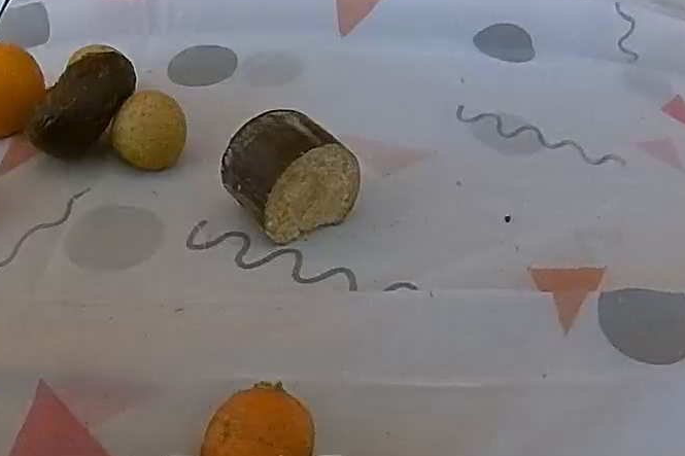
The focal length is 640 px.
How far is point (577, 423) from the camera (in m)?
0.131
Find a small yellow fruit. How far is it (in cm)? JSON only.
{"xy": [149, 127], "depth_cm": 19.9}
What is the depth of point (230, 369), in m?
0.148
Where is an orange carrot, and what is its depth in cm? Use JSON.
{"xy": [258, 437], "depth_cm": 11.7}
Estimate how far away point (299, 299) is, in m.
0.164
